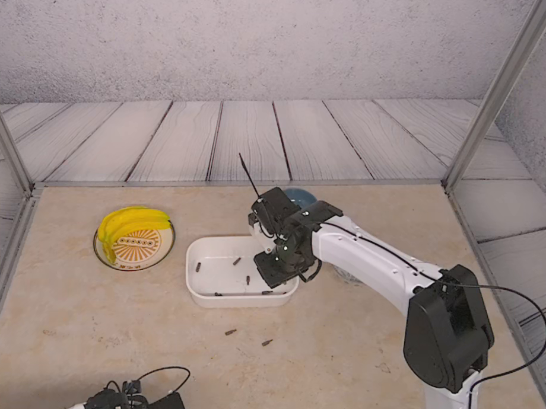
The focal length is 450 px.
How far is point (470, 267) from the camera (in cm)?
105.9
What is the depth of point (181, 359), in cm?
91.5
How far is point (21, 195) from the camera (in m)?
1.262
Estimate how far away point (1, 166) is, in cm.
116.3
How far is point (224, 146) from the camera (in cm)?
117.7
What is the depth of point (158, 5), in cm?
90.8
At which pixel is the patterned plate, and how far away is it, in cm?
(135, 251), 108.3 cm
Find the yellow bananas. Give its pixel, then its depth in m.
(115, 223), 1.075 m
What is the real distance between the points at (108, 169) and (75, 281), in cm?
34.4
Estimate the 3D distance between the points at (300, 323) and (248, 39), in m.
0.623
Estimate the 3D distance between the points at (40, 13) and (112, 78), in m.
0.194
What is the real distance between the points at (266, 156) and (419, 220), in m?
0.431
